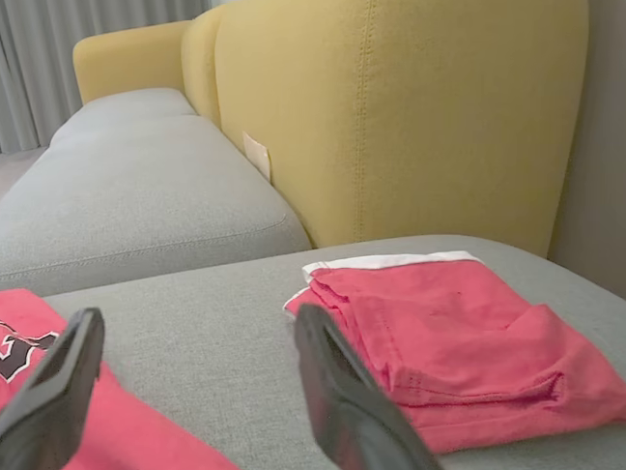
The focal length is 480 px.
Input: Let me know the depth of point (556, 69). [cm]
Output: 64.8
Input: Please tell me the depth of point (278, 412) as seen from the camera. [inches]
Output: 10.9
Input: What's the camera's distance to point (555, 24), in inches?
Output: 24.8
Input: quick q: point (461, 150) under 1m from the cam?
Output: Yes
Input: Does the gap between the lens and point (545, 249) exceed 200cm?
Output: No
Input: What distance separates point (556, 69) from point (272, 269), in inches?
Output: 16.6
